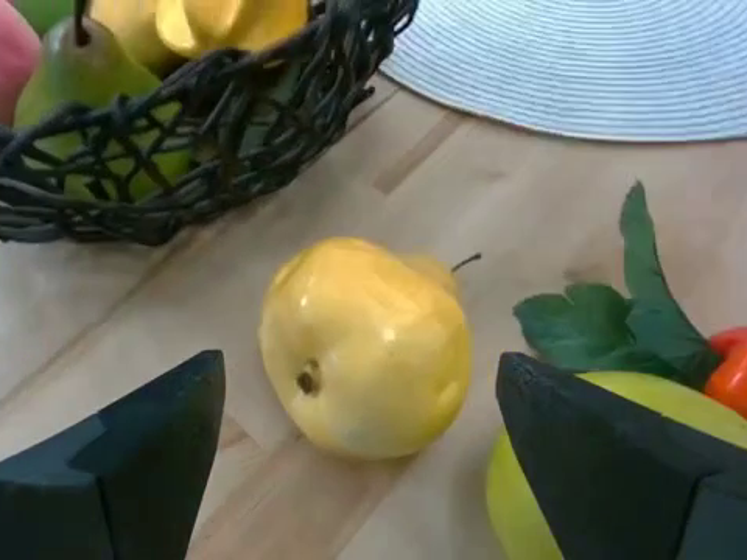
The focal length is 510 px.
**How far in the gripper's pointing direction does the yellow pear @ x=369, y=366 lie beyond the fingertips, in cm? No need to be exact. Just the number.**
4

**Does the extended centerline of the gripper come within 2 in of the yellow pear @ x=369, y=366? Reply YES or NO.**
YES

